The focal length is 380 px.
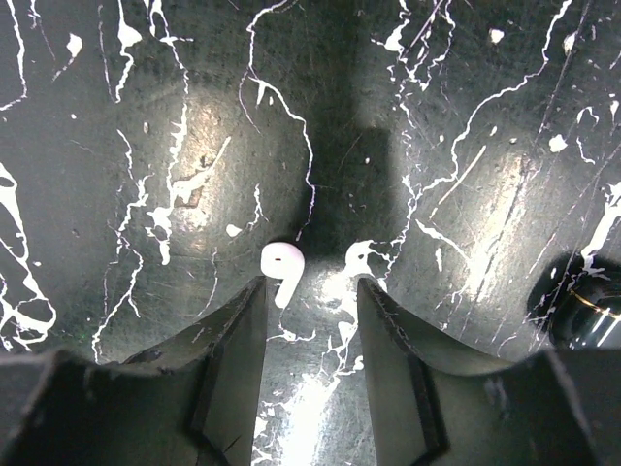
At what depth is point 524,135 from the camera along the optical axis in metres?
0.148

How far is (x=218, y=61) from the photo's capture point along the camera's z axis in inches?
5.55

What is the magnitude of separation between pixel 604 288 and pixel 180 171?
0.592 ft

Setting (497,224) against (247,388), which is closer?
(247,388)

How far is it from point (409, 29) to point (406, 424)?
130mm

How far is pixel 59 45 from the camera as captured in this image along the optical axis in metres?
0.140

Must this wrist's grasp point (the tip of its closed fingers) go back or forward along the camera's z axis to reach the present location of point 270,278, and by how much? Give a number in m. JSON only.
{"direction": "forward", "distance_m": 0.021}

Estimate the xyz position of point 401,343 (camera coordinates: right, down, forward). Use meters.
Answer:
(0.019, 0.023, 0.083)

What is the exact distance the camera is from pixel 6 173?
15.7 cm

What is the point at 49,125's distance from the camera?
0.492 feet

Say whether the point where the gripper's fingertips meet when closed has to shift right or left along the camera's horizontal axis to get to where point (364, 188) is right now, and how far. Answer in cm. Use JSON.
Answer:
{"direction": "right", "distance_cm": 2.2}

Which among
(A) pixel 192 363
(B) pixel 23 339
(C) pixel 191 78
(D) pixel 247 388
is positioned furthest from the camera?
(B) pixel 23 339

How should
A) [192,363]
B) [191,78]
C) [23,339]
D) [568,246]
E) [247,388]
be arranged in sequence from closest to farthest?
1. [192,363]
2. [247,388]
3. [191,78]
4. [568,246]
5. [23,339]

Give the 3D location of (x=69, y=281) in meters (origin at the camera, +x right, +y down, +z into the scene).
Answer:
(-0.113, 0.020, 0.174)

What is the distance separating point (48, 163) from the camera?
15.5cm

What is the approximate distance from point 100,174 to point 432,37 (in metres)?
0.141

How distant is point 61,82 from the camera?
0.144 meters

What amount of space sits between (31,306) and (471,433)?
202 mm

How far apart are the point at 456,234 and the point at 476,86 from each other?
0.194ft

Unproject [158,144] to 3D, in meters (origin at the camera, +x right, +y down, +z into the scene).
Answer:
(-0.062, -0.037, 0.152)

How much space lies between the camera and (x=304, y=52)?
140 mm

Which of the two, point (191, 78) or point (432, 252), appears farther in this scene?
point (432, 252)

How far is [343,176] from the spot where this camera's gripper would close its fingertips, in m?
0.047

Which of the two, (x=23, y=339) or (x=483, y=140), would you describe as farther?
(x=23, y=339)

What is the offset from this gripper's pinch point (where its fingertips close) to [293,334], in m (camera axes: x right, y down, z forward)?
(-0.008, 0.027, 0.032)

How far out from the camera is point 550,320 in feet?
0.577
